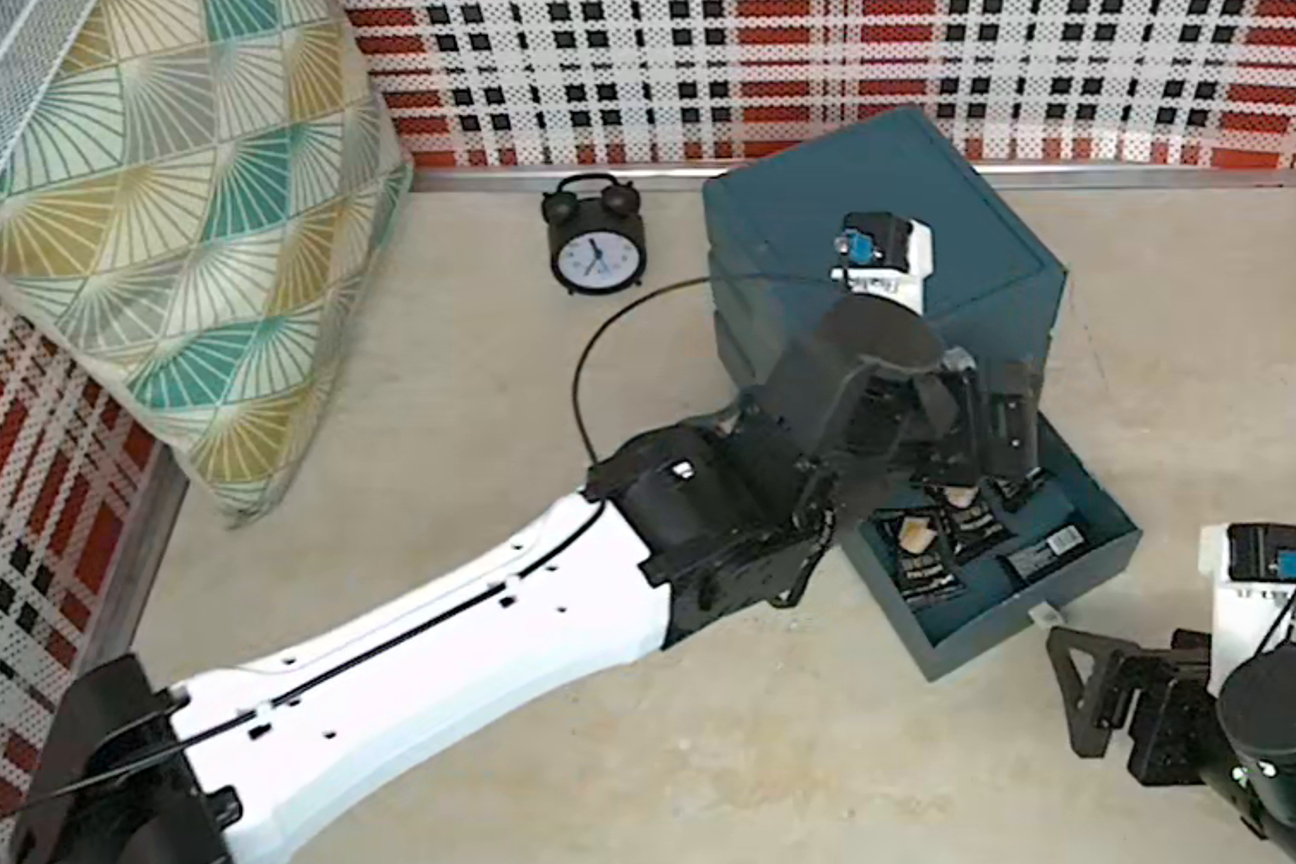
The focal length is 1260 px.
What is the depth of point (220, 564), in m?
0.96
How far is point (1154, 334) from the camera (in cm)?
111.0
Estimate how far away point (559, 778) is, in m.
0.87
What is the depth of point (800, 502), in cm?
55.7
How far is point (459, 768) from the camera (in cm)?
88.4
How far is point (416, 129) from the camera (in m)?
1.27
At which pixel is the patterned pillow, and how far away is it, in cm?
(193, 205), 86.9 cm
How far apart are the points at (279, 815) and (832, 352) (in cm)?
26.6
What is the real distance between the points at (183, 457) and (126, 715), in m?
0.58
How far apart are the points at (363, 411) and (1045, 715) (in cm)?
61.7
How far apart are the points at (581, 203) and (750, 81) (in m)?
0.23
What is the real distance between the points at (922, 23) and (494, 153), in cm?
45.7
